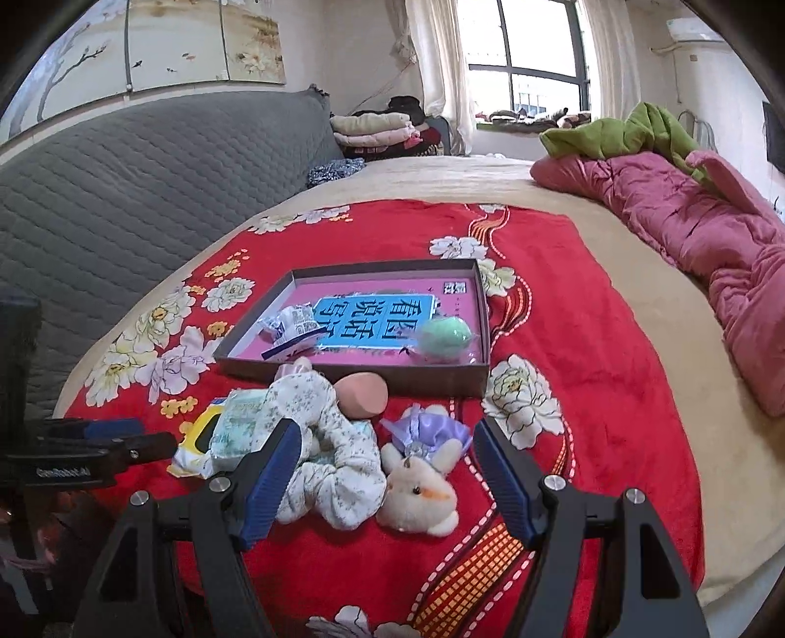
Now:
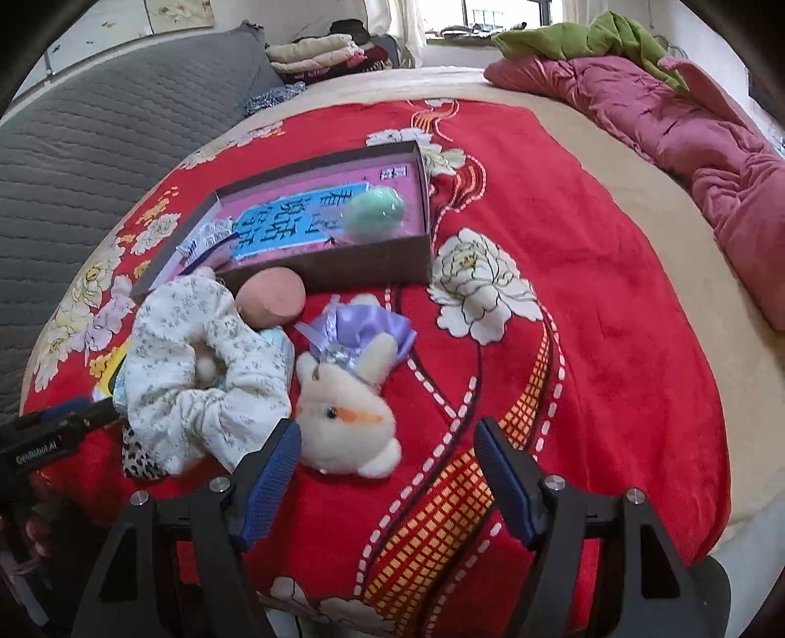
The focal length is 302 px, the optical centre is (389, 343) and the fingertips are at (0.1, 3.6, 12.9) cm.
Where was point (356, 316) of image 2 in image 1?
[433, 424]
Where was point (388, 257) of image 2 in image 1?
[454, 377]
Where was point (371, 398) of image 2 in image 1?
[443, 483]
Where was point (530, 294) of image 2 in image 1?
[557, 412]
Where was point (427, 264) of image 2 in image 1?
[482, 383]
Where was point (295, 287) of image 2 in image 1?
[381, 391]
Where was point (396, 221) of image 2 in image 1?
[462, 348]
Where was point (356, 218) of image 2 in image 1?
[432, 343]
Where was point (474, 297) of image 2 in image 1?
[516, 414]
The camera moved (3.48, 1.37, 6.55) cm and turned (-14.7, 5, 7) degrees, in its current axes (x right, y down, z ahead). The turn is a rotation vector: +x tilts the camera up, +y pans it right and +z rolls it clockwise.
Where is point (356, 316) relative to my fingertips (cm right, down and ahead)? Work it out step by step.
Match in image 1: (433, 424)
Lens distortion: small
With the camera's turn undone = (433, 424) rotated by (14.7, -5, -7) degrees = (410, 340)
Disparity in x = 410 − 356 = 54 px
Pixels from centre = 410 − 389 = 21 px
Depth = (focal length × move right − pixels from centre × move ahead) / disparity = (302 × 3.48 − 21 × 6.55) / 54 = (1050.96 − 137.55) / 54 = 913.41 / 54 = 16.9 cm
Right of the camera = (x − centre x) × depth / focal length = (356 − 389) × 16.9 / 302 = -1.8 cm
Down from the camera = (y − centre y) × depth / focal length = (316 − 343) × 16.9 / 302 = -1.5 cm
From the fingertips = (right, down, depth) − fingertips = (-1.8, -1.5, 16.9) − (0.1, 3.6, 12.9) = (-1.9, -5.1, 4.0) cm
Is that point where the fingertips would close? no
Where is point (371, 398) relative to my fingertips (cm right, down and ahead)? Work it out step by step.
Match in image 1: (443, 483)
Lens distortion: too large to triangulate
Estimated depth ≈ 13.3 cm
Right of the camera = (x − centre x) × depth / focal length = (371 − 389) × 13.3 / 302 = -0.8 cm
Down from the camera = (y − centre y) × depth / focal length = (398 − 343) × 13.3 / 302 = 2.4 cm
From the fingertips = (right, down, depth) − fingertips = (-0.8, 2.4, 13.3) − (0.1, 3.6, 12.9) = (-0.9, -1.2, 0.4) cm
Is that point where the fingertips would close? maybe
